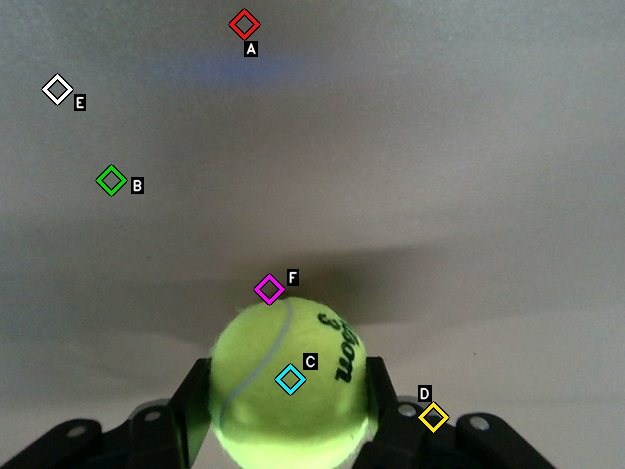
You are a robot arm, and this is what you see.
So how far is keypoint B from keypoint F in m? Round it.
Approx. 0.08m.
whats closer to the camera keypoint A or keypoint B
Keypoint A.
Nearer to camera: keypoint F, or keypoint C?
Keypoint C.
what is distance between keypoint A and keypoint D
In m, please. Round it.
Approx. 0.13m.
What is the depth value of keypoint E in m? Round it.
Approx. 0.12m.
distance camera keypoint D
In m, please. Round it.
Approx. 0.12m.
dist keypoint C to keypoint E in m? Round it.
Approx. 0.12m.
